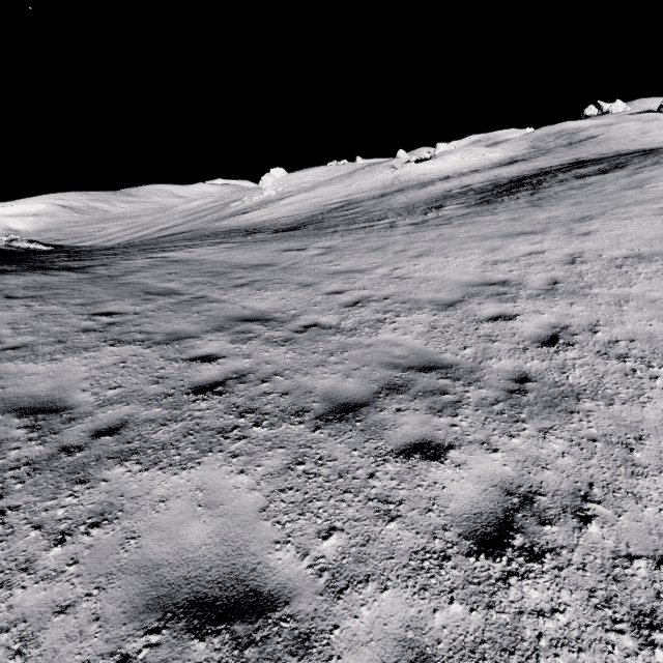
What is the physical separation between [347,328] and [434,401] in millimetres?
2853

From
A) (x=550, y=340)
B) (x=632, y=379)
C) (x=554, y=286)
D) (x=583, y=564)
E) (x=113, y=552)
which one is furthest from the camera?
(x=554, y=286)

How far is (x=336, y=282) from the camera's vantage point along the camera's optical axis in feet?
32.0

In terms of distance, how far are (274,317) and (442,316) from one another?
3.81 metres

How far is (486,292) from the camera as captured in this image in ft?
25.8

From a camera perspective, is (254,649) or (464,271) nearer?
(254,649)

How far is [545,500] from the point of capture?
319 centimetres

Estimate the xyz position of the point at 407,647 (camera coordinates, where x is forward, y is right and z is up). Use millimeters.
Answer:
(2254, 518, -2152)

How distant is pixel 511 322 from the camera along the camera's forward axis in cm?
650

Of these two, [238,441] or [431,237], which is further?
[431,237]

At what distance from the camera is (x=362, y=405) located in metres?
4.59

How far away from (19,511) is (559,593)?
484 centimetres

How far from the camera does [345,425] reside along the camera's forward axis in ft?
13.8

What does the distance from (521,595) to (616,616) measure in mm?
624

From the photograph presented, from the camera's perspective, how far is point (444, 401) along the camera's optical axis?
15.1 feet

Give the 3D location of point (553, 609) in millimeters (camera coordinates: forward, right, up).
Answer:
(2424, 1625, -2034)

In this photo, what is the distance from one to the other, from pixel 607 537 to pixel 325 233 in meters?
17.3

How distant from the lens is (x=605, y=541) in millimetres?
2844

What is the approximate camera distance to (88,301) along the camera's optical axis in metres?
9.05

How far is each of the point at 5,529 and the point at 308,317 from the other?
5.69m

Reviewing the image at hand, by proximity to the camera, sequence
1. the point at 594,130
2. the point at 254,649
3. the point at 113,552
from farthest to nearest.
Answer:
the point at 594,130, the point at 113,552, the point at 254,649

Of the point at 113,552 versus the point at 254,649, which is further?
the point at 113,552

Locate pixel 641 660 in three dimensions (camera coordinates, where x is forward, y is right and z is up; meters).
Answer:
(2.17, 2.03, -2.15)
